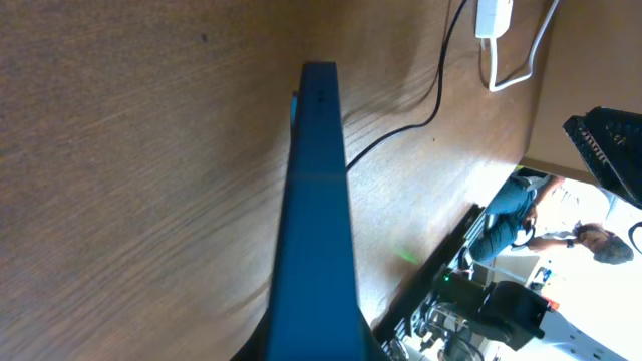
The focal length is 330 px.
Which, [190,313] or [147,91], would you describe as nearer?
[147,91]

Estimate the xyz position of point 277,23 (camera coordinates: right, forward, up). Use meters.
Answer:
(-0.030, 0.220, 0.107)

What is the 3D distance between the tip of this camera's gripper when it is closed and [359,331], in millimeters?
27

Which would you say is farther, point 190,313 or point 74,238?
point 190,313

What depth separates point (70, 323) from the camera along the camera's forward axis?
0.180 m

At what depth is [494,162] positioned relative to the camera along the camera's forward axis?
2.219 ft

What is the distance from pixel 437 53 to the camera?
382mm

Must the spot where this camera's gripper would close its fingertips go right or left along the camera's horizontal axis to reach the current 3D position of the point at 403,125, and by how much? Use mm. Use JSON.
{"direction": "right", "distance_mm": 95}

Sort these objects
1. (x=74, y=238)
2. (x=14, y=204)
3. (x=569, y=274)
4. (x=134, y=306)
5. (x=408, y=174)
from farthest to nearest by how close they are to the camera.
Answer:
(x=569, y=274)
(x=408, y=174)
(x=134, y=306)
(x=74, y=238)
(x=14, y=204)

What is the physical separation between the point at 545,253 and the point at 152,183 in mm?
2729

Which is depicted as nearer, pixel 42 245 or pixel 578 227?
pixel 42 245

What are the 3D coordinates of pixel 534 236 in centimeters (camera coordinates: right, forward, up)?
(148.3, 225.4, -38.3)

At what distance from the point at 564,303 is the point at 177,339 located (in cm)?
325.7

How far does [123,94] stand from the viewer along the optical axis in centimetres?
16.8

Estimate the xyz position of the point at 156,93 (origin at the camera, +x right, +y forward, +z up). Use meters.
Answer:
(-0.091, 0.179, 0.048)

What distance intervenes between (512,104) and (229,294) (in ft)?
2.133

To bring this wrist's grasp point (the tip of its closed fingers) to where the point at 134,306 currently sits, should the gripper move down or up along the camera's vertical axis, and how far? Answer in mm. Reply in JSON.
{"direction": "down", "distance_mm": 46}

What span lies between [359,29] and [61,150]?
0.756ft

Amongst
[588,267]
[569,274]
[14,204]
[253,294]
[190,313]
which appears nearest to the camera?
[14,204]

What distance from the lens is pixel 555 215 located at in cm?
213.8

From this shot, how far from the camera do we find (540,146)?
850mm

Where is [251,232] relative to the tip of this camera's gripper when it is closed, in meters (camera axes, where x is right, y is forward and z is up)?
(-0.054, 0.161, -0.006)

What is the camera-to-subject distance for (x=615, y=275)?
2.279 metres

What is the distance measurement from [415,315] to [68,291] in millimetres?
458

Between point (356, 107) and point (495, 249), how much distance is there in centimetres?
226.0

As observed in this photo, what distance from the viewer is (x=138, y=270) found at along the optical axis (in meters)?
0.200

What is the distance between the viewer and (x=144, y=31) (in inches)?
6.56
